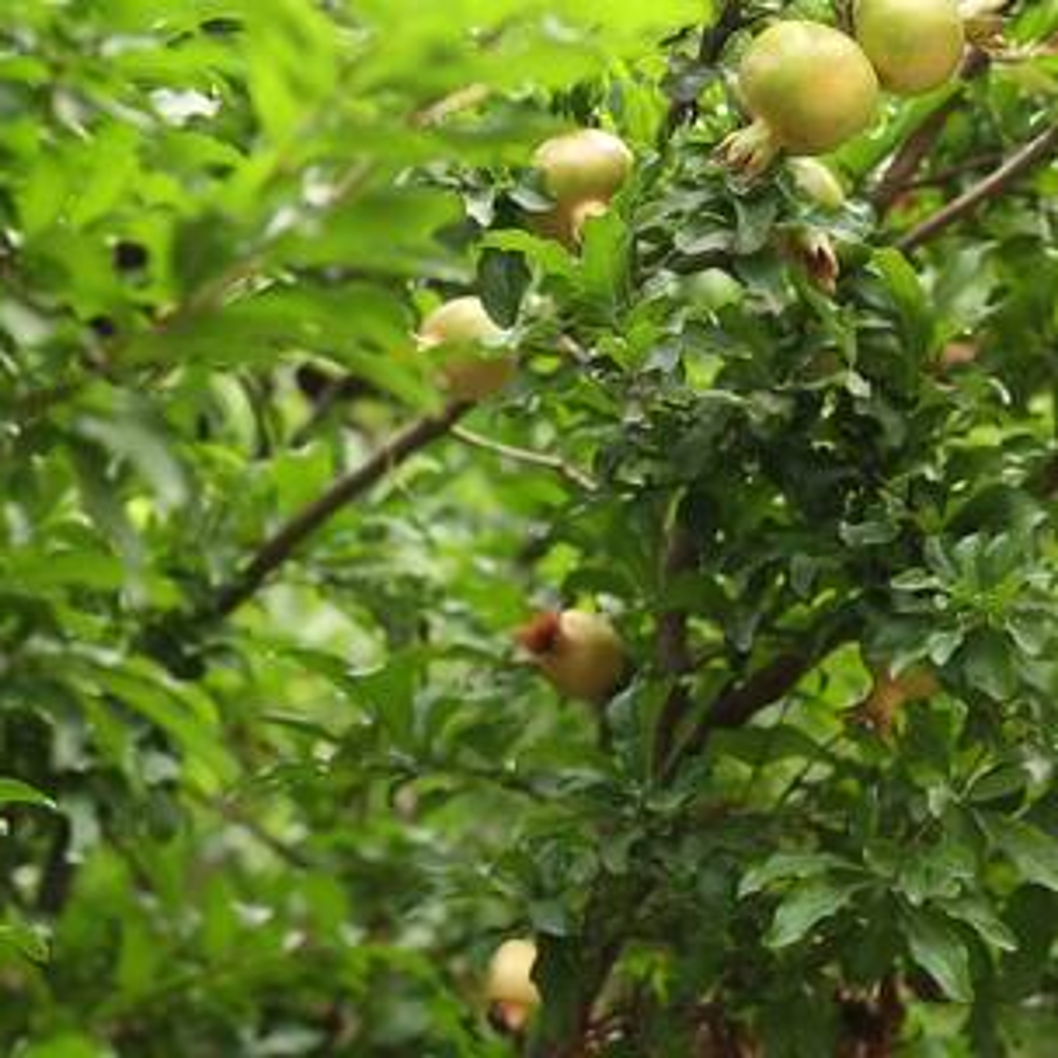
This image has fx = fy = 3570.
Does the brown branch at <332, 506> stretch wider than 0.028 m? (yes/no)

No

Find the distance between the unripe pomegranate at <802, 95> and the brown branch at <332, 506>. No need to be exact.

Around 0.5 m

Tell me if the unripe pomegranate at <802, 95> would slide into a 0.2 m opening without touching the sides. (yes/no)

Yes

